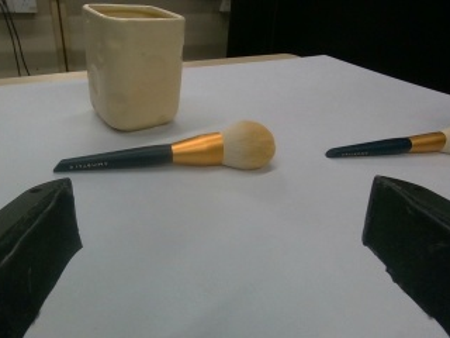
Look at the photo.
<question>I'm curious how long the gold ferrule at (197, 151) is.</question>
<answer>Approx. 4.4 centimeters.</answer>
